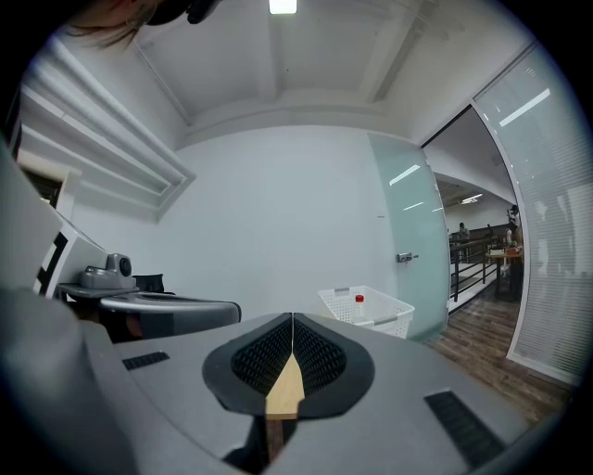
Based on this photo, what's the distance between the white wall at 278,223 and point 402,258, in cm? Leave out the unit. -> 115.8
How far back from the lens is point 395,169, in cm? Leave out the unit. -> 119.1
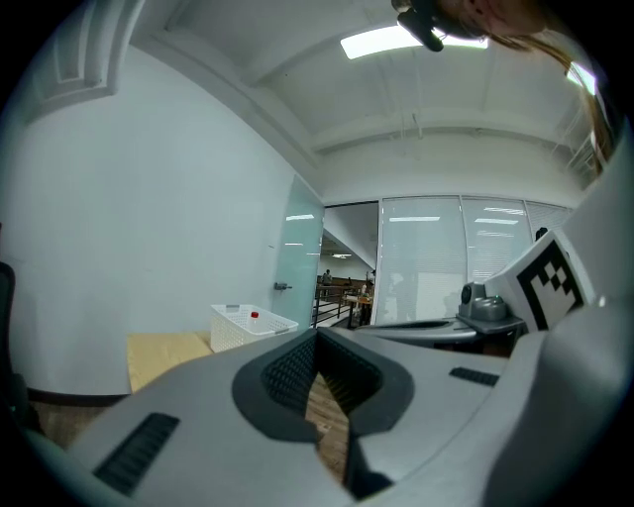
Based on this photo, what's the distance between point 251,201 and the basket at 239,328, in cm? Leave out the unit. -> 119.8
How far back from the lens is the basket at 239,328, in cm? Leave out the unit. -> 47.1
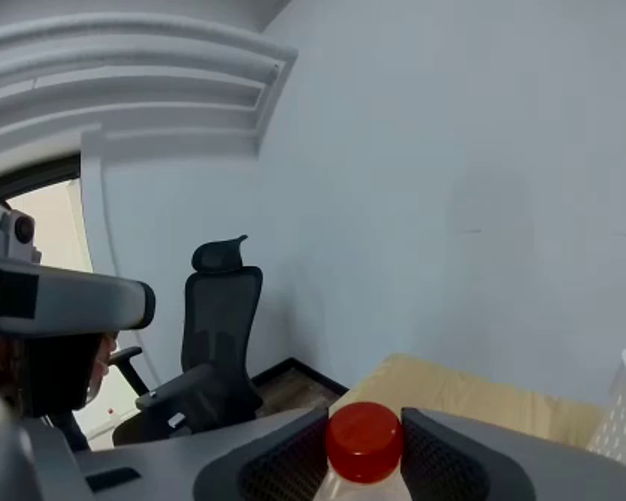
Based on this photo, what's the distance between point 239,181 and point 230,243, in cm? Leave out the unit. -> 59.8
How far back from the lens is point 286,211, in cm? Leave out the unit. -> 132.4
